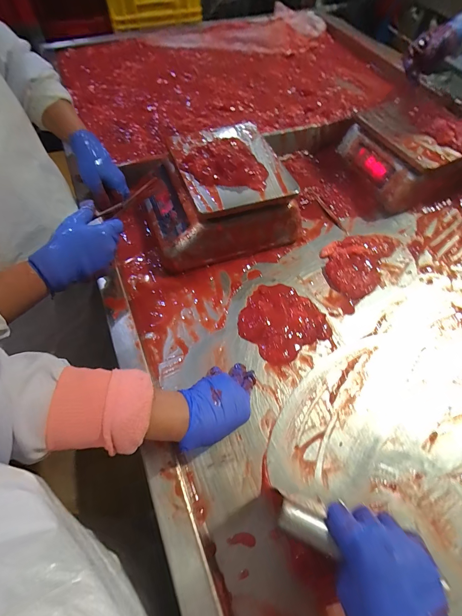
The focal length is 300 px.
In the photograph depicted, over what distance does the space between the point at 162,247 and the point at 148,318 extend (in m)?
0.130

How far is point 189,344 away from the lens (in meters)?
0.493

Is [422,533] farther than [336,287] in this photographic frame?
No

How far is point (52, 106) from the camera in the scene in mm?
549

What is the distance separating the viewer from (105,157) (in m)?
0.577

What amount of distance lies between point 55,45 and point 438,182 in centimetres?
119.3

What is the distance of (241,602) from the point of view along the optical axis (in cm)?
34.1

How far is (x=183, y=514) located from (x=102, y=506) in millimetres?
243

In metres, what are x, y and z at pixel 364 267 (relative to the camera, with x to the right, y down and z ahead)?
(0.259, -0.079, 0.581)

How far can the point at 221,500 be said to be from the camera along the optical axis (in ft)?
1.273

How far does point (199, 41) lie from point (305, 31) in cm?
34.2

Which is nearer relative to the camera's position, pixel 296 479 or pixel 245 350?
pixel 296 479

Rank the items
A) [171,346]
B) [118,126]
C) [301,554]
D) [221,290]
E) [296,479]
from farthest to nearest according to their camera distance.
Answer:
[118,126] > [221,290] > [171,346] > [296,479] > [301,554]

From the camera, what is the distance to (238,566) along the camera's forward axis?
1.168ft

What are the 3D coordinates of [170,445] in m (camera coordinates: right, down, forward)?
(-0.083, 0.187, 0.410)

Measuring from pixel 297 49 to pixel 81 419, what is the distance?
1.209m

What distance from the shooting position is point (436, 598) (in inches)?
9.29

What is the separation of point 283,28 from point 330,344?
1.053m

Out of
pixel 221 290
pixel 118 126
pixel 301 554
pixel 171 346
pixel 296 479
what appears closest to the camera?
pixel 301 554

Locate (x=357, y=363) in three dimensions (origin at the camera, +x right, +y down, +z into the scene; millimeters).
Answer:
(208, 92, 493)

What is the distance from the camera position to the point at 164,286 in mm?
539

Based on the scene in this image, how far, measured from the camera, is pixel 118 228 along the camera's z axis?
463mm

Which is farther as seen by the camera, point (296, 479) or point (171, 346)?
point (171, 346)
